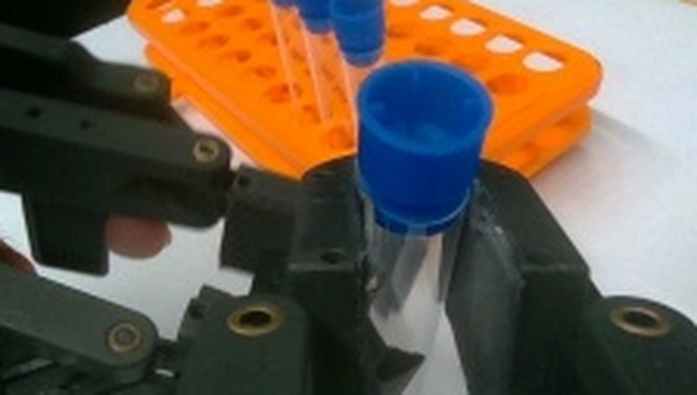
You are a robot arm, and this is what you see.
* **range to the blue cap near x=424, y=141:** 7.0 cm
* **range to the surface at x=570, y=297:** 7.4 cm
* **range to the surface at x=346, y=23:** 19.6 cm
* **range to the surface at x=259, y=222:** 13.9 cm
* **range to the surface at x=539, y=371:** 7.7 cm
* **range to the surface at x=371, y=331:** 8.8 cm
